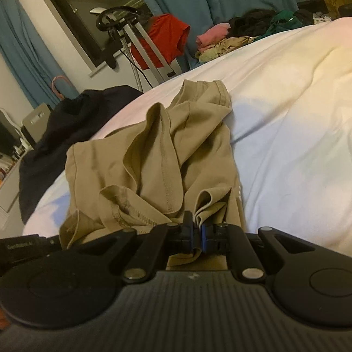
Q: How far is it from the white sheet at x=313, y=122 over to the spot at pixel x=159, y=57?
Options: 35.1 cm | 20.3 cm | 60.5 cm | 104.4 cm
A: 104.4 cm
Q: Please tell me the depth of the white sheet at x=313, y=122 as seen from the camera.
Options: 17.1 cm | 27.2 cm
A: 17.1 cm
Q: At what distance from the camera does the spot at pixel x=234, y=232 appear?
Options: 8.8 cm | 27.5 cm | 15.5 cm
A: 8.8 cm
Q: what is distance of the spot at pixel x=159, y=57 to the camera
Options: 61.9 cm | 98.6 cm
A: 98.6 cm
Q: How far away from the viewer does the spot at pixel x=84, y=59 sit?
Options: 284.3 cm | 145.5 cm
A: 145.5 cm
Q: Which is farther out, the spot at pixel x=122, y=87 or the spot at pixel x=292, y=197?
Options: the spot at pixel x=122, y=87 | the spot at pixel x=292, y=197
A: the spot at pixel x=122, y=87
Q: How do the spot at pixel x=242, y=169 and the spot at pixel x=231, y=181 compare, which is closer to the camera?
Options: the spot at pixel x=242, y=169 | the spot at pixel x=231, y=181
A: the spot at pixel x=231, y=181
